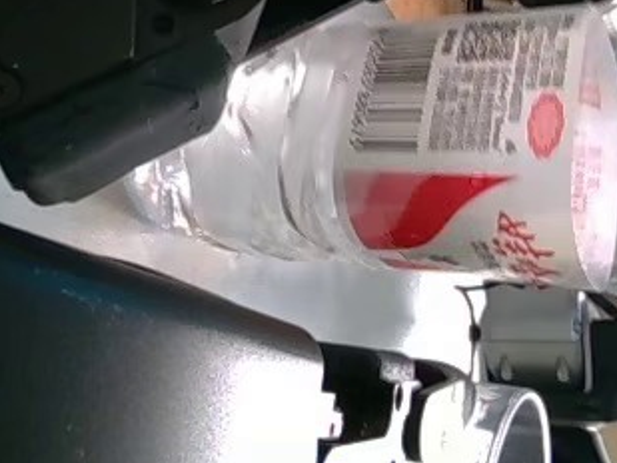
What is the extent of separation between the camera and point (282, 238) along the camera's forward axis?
18.8 cm

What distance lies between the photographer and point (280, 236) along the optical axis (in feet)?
0.616

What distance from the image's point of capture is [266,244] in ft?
0.637

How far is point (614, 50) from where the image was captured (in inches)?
5.78
